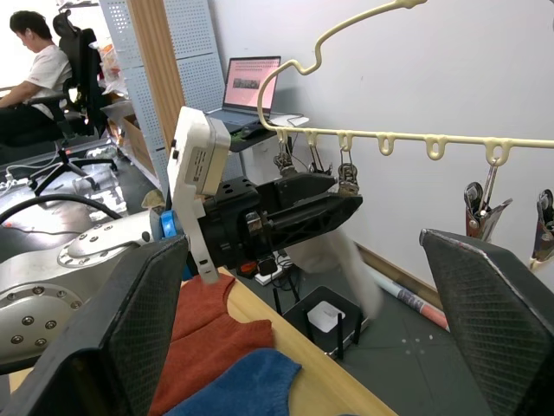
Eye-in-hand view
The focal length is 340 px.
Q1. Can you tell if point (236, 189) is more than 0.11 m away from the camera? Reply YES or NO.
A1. YES

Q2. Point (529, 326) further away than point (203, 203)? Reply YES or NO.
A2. NO

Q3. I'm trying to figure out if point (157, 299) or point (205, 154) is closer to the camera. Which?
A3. point (157, 299)

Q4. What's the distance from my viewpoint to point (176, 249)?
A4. 0.095 m

